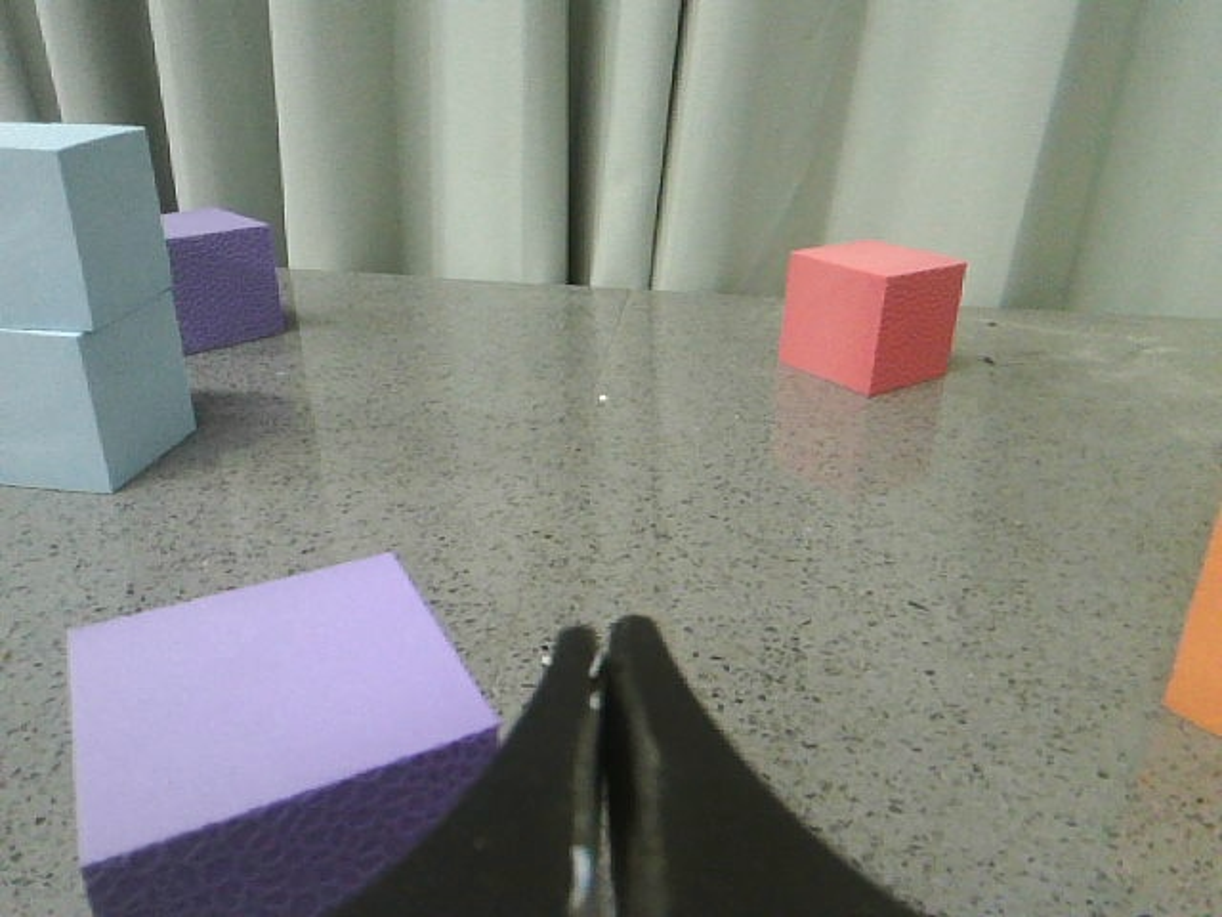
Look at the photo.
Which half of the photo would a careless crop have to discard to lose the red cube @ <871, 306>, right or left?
right
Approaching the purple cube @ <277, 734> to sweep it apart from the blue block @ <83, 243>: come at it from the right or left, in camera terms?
left
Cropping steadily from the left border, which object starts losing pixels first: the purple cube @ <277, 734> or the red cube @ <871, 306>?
the purple cube
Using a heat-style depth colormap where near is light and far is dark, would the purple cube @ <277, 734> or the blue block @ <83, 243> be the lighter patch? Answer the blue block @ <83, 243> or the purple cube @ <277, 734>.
the purple cube
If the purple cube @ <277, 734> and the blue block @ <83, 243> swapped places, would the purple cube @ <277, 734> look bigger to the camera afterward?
no
